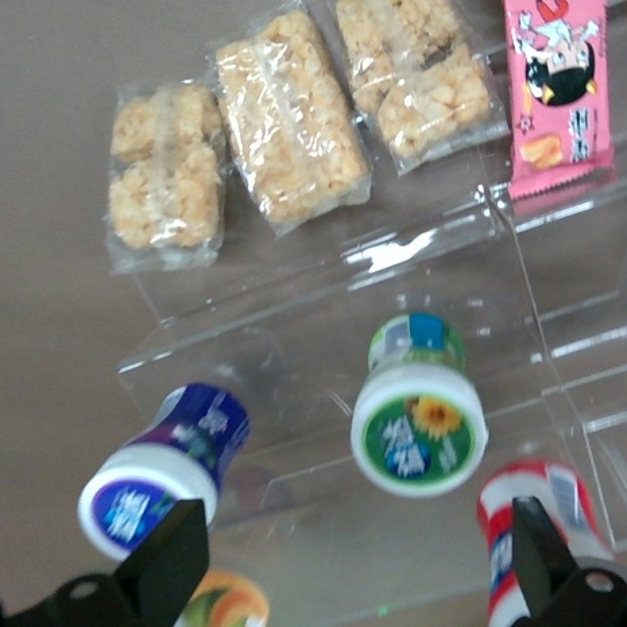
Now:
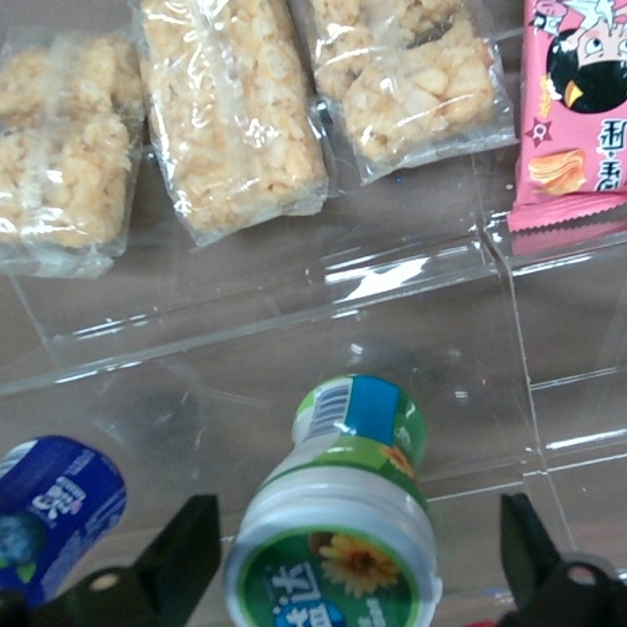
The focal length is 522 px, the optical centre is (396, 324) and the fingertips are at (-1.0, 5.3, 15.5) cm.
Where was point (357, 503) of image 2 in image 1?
[430, 378]
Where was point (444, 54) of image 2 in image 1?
[450, 73]
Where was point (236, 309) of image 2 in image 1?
[308, 280]
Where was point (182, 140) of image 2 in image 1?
[257, 157]
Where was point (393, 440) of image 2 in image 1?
[444, 350]
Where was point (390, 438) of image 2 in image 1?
[442, 348]
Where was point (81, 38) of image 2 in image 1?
[174, 88]
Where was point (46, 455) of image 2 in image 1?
[198, 392]
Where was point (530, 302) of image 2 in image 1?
[532, 252]
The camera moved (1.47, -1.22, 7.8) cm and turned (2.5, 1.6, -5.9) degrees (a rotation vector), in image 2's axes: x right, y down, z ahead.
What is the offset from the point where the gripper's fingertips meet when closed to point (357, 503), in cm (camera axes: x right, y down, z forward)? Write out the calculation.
Match in image 1: (430, 378)
Lens distortion: small
With the camera's turn undone = (430, 378) rotated by (-2.5, -1.6, 5.9) degrees = (409, 403)
Disparity in y = 403 - 503 = -100 px
Pixels from centre = 403 - 324 = 79 px
Depth = (focal length * move down - pixels from centre * move ahead) / disparity = (522 * (-1.22) - 79 * 7.8) / (-100) = (-636.84 - 616.2) / (-100) = -1253.04 / (-100) = 12.5 cm
Right of the camera = (x - centre x) * depth / focal length = (357 - 396) * 12.5 / 522 = -0.9 cm
Down from the camera = (y - centre y) * depth / focal length = (503 - 324) * 12.5 / 522 = 4.3 cm
From the fingertips = (right, down, depth) - fingertips = (-0.9, 4.3, 12.5) - (-1.0, 5.3, 15.5) = (0.1, -1.0, -3.0) cm
Between the fingers? maybe
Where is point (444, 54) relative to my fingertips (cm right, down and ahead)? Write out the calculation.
Match in image 1: (450, 73)
Lens distortion: small
With the camera's turn undone = (450, 73) rotated by (-2.5, -1.6, 5.9) degrees = (458, 107)
Disparity in y = 107 - 54 = 53 px
Pixels from centre = 107 - 324 = -217 px
Depth = (focal length * move down - pixels from centre * move ahead) / disparity = (522 * (-1.22) - (-217) * 7.8) / 53 = (-636.84 - (-1692.6)) / 53 = 1055.76 / 53 = 19.9 cm
Right of the camera ≈ 1.8 cm
Down from the camera ≈ -10.5 cm
From the fingertips = (right, down, depth) - fingertips = (1.8, -10.5, 19.9) - (-1.0, 5.3, 15.5) = (2.8, -15.8, 4.4) cm
Between the fingers? no
